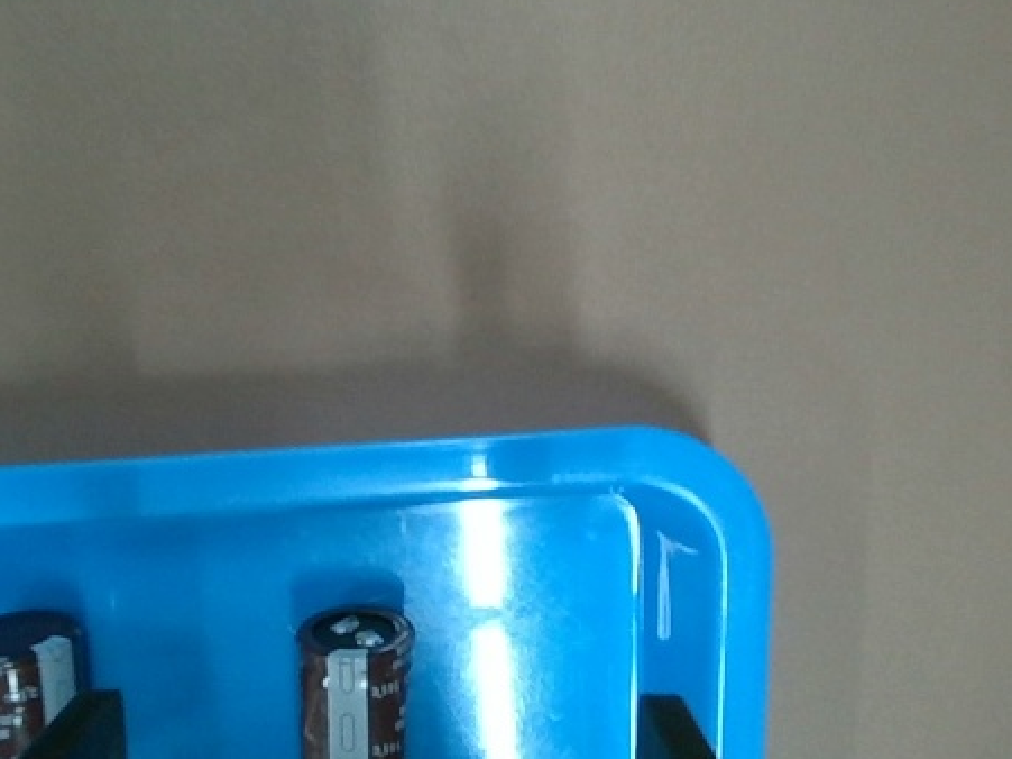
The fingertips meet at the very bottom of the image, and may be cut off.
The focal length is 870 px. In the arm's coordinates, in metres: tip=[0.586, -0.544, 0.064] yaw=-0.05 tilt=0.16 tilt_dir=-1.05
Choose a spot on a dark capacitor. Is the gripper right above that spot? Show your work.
Dark capacitor: at (357, 739)
Spot straight below the gripper: (374, 595)
Offset right in the picture ≈ -0.006 m
Offset up in the picture ≈ -0.027 m
Picture right, in the arm's axes = (cos(yaw), sin(yaw)) = (cos(-0.05), sin(-0.05)) = (0.999, -0.050)
Picture up, in the arm's axes = (-sin(yaw), cos(yaw)) = (0.050, 0.999)
Move = offset right · picture right + offset up · picture up = -0.006 · (0.999, -0.050) + (-0.027) · (0.050, 0.999) = (-0.007, -0.027) m
Target = tip + move = (0.586, -0.544) + (-0.007, -0.027) = (0.579, -0.571) m
Distance to move = √((-0.007)² + (-0.027)²) = 0.028 m
Lined up (within 0.02 m)? 0.028 ≥ 0.02, so no
